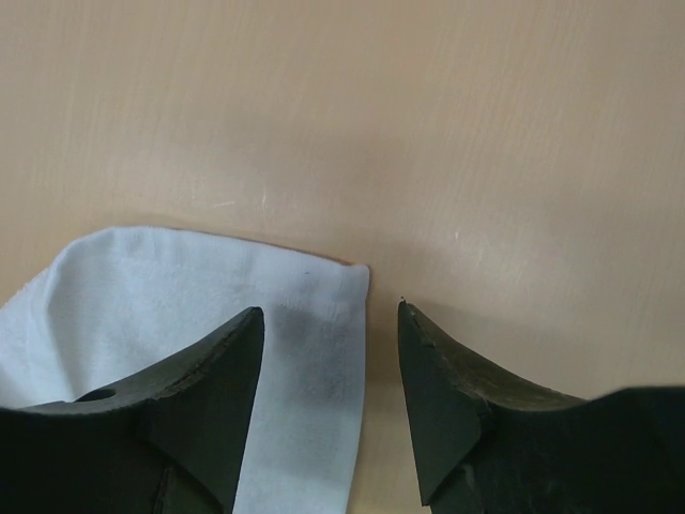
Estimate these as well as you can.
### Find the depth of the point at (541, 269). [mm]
Looks like 157mm.

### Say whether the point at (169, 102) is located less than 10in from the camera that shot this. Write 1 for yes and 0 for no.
1

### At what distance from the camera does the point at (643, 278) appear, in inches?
Approximately 6.1in.

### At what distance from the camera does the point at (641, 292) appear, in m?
About 0.154m.

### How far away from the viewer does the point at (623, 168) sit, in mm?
Depth: 152mm.

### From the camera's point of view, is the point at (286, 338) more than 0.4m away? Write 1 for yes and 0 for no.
0

